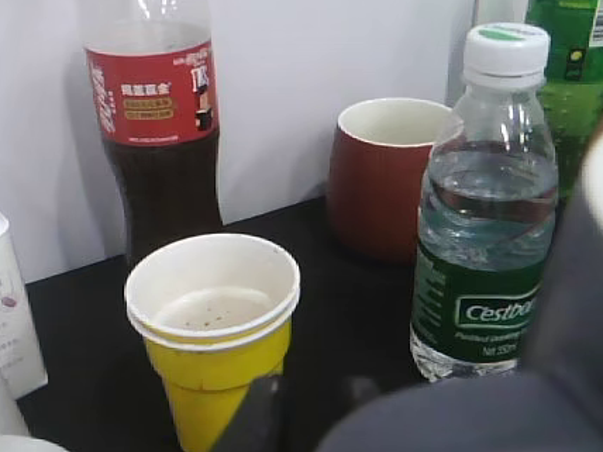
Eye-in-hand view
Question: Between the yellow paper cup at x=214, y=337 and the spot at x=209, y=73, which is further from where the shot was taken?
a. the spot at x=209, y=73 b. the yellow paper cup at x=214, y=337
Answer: a

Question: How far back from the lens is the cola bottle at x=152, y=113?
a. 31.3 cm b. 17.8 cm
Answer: a

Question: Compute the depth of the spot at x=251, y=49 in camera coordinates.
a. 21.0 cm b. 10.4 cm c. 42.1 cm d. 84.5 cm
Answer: c

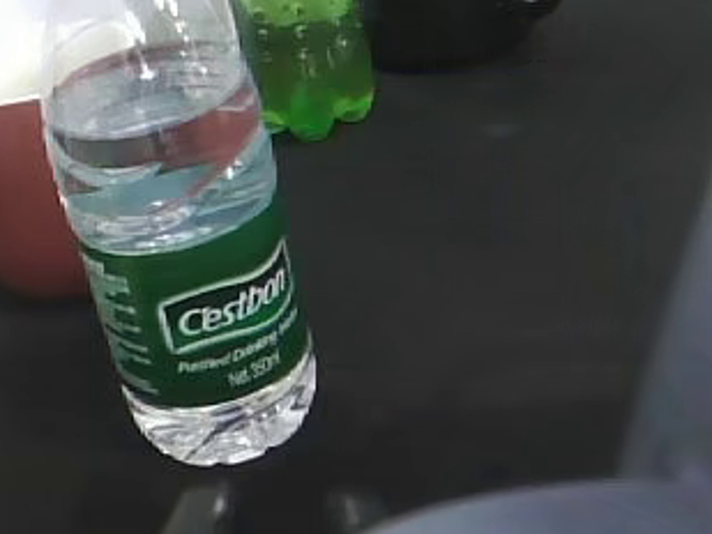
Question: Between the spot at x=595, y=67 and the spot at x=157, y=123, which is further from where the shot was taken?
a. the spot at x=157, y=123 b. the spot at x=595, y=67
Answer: b

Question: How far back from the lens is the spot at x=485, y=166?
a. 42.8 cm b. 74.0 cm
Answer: a

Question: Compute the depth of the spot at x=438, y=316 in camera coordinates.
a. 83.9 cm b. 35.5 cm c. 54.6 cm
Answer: b

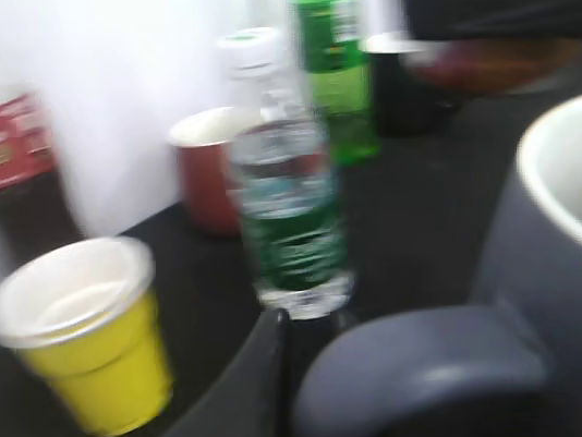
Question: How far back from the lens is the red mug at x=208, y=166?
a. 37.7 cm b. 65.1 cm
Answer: a

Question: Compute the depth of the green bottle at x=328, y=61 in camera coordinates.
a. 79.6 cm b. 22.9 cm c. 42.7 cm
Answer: c

